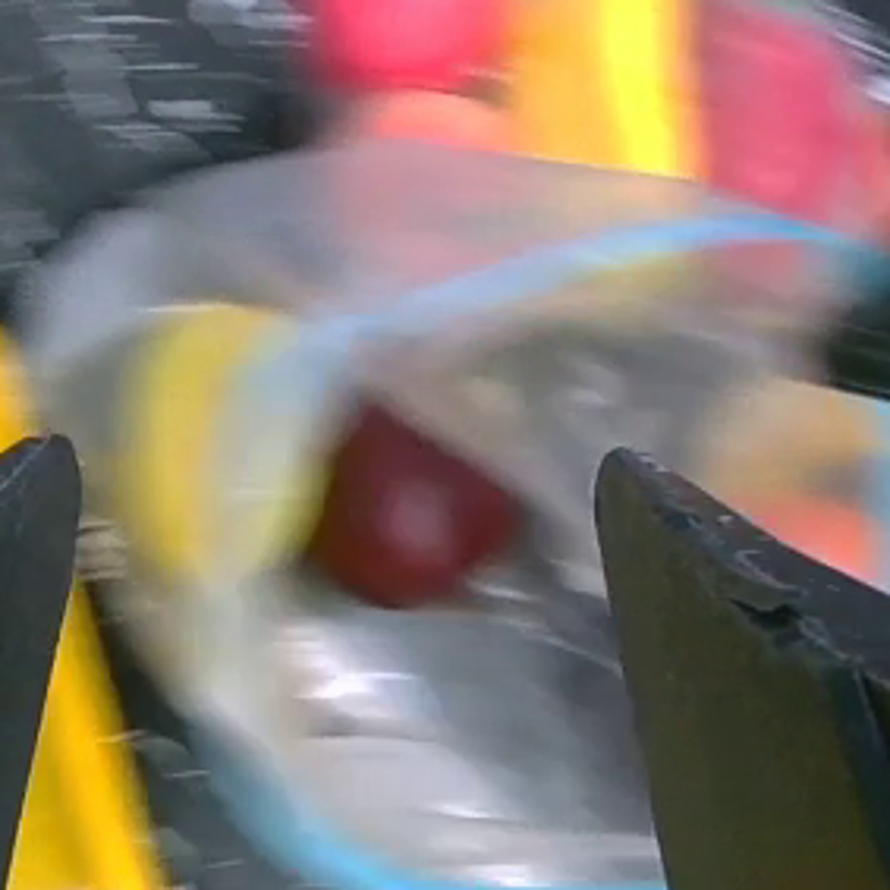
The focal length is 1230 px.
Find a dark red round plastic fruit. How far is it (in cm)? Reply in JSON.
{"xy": [407, 517], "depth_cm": 39.0}
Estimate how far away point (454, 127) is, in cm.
42.8
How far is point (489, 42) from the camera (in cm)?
45.3
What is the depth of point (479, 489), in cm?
40.2
